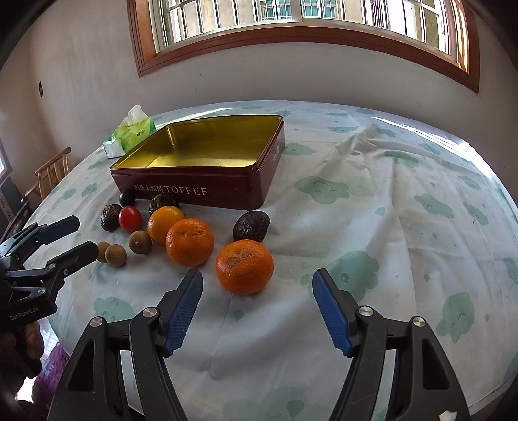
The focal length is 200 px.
In image coordinates where x increases rightward, what sign, negative or positive, does the horizontal displacement from the dark wrinkled fruit at (252, 225) to the red tomato at (130, 218) have?

Negative

If you stood facing the lens, would the red tomato at (130, 218) be on your right compared to the orange at (243, 263)?

Yes

